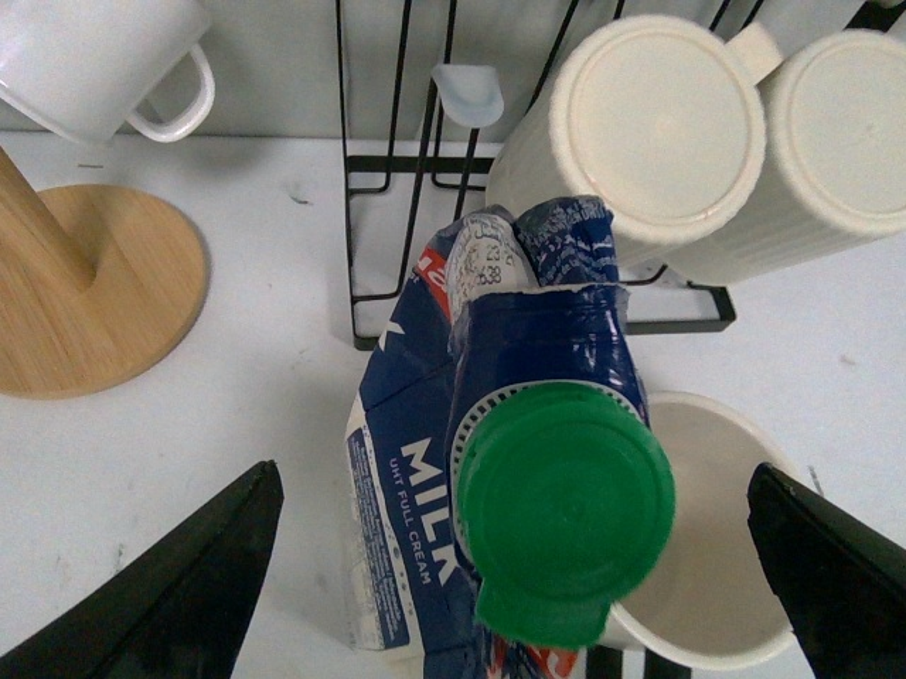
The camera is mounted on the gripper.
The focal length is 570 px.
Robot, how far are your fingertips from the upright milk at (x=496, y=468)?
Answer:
3.3 cm, roughly.
